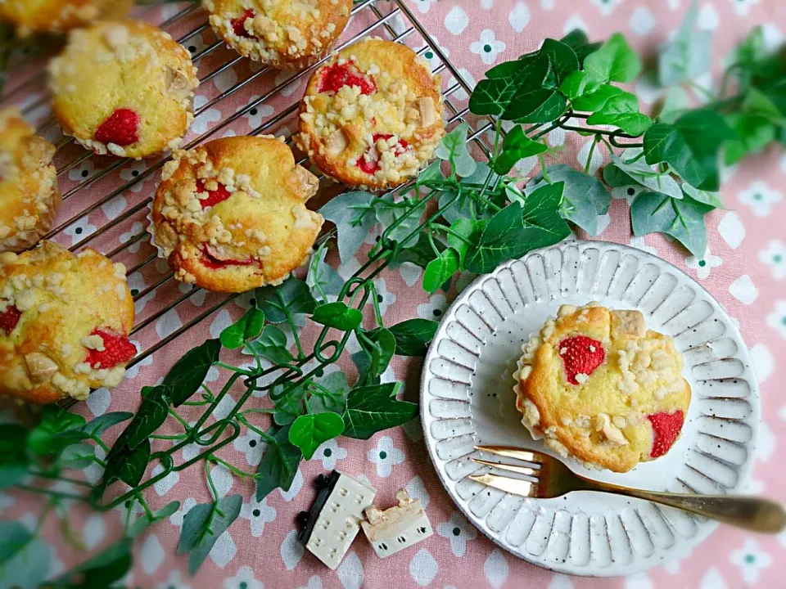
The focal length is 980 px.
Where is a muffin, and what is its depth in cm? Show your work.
Position in the image: (603, 388)
Opposite edges: (526, 345), (681, 429)
Apparent size = sqrt((681 - 526)^2 + (429 - 345)^2) = 176 px
Actual size ≈ 7.6 cm
Distance from the camera = focal length * actual size / apparent size = 980 * 7.6 / 176 = 42.3 cm
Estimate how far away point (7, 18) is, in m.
0.28
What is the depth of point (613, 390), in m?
0.42
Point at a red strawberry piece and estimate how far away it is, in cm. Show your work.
Position in the image: (345, 78)
Opposite edges: (322, 76), (376, 84)
Apparent size = sqrt((376 - 322)^2 + (84 - 76)^2) = 55 px
Actual size ≈ 2.5 cm
Distance from the camera = focal length * actual size / apparent size = 980 * 2.5 / 55 = 44.5 cm
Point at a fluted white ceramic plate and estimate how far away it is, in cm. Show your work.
Position in the image: (494, 415)
Opposite edges: (455, 303), (713, 523)
Apparent size = sqrt((713 - 455)^2 + (523 - 303)^2) = 339 px
Actual size ≈ 15.6 cm
Distance from the camera = focal length * actual size / apparent size = 980 * 15.6 / 339 = 45.1 cm
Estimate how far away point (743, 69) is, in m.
0.29
